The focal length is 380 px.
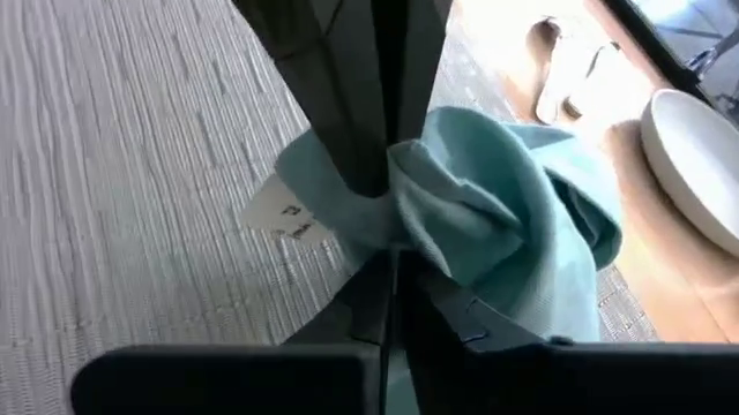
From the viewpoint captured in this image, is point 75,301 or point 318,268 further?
point 318,268

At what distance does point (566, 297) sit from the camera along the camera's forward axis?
101 mm

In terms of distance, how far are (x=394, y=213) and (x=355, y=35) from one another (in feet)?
0.142

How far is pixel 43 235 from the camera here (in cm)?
13.7

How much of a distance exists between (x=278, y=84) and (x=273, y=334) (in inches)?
5.45

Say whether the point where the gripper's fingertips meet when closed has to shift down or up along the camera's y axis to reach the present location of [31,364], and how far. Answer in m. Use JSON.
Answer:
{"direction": "down", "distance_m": 0.032}

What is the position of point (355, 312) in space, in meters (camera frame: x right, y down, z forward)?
(-0.003, 0.019, 0.068)

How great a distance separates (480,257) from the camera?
102 millimetres

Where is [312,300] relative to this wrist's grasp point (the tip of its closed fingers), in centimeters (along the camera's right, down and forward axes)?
(-3.6, 2.2, 5.7)

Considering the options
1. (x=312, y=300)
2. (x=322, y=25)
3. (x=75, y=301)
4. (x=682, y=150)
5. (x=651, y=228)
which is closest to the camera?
(x=322, y=25)

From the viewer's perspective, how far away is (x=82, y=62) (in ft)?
0.572

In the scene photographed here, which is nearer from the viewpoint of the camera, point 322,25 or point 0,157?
point 322,25

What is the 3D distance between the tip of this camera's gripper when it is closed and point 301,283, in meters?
0.073

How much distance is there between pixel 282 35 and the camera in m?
0.076

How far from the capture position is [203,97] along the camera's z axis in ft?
0.628

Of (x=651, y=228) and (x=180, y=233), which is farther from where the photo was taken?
(x=651, y=228)

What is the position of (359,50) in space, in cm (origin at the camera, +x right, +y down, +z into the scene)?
(-0.2, -3.2, 7.4)

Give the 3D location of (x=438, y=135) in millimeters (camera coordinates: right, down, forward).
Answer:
(20, -21, 109)

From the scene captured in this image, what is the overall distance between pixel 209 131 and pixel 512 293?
6.17 inches

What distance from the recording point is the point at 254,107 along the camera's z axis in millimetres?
201

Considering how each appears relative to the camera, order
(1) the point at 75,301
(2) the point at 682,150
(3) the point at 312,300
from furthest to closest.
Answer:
(2) the point at 682,150
(3) the point at 312,300
(1) the point at 75,301

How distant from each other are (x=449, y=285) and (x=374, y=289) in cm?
1.6

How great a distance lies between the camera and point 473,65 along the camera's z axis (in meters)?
0.307

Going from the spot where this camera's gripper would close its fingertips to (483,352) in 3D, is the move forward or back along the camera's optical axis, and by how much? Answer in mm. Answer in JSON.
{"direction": "back", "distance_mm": 54}

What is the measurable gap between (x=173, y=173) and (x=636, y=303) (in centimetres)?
29.3

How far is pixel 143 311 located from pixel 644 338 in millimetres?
283

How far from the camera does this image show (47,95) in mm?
161
